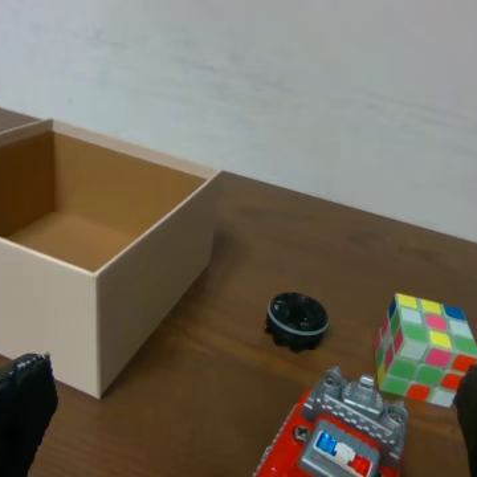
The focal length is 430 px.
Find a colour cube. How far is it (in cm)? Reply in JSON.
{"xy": [424, 345], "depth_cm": 30.0}
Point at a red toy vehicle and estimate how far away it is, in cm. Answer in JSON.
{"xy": [339, 439], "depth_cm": 21.0}
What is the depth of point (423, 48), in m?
0.500
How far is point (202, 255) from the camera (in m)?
0.398
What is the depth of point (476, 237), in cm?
58.8
